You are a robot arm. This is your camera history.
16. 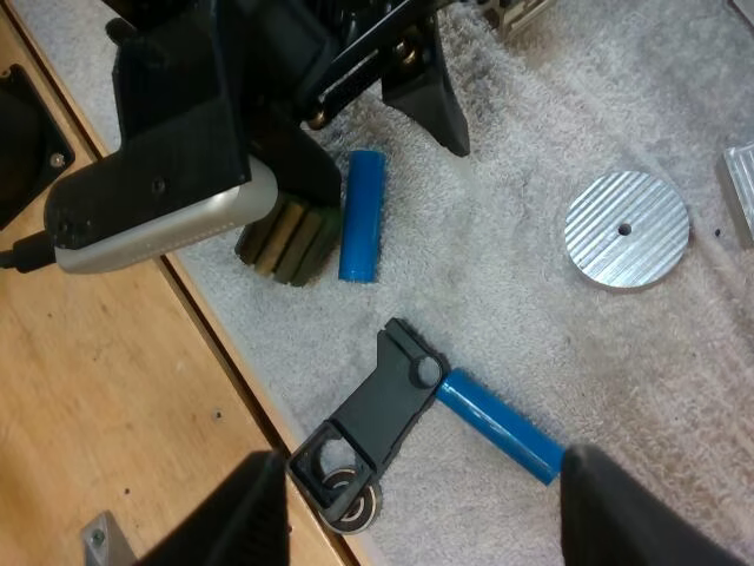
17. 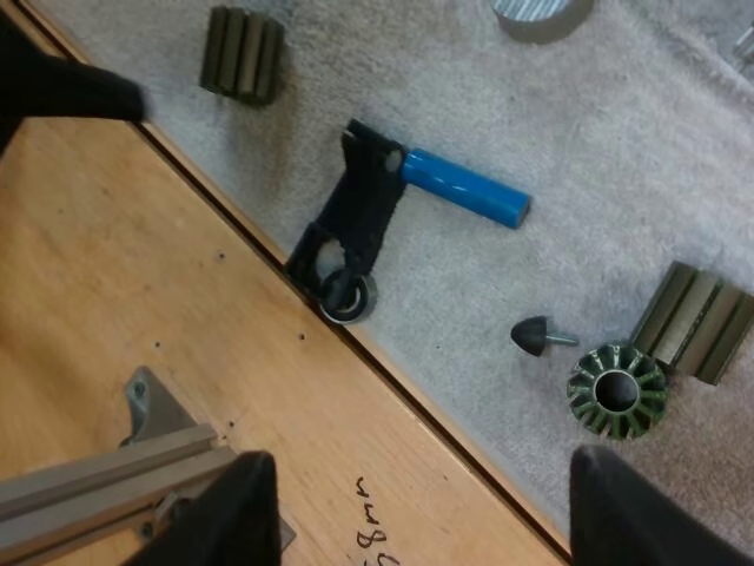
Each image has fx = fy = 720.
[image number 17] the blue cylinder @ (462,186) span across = 17 mm
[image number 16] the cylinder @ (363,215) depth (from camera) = 351 mm
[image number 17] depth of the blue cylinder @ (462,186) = 351 mm
